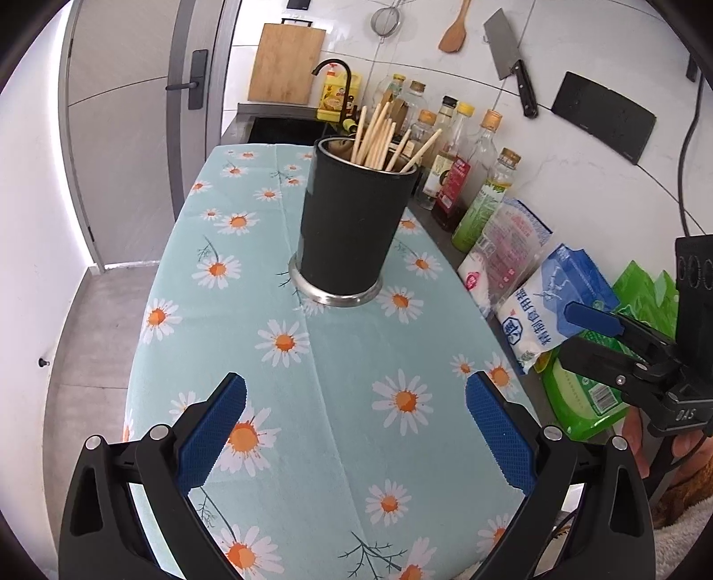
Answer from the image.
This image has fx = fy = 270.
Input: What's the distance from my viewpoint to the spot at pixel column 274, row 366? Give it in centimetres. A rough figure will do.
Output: 25 cm
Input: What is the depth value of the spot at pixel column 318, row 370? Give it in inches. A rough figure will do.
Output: 10 in
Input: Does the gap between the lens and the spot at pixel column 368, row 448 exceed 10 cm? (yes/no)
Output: Yes
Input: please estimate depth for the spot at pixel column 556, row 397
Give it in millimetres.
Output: 284 mm
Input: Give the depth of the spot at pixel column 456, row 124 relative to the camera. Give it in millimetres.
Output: 443 mm
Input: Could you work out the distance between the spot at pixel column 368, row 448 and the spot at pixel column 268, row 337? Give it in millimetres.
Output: 145 mm
